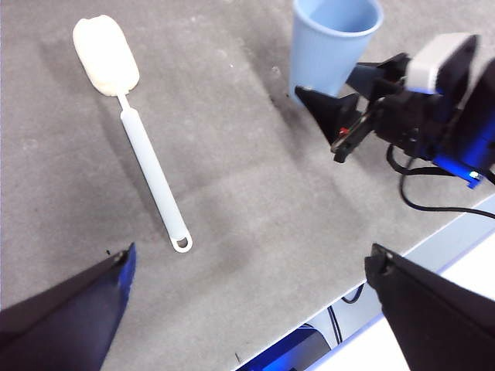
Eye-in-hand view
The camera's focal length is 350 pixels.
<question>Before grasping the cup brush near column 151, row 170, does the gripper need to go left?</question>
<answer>Yes.</answer>
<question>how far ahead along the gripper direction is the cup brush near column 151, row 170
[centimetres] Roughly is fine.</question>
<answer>23 cm.</answer>
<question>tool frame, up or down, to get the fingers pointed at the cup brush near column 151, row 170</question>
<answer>Down.</answer>
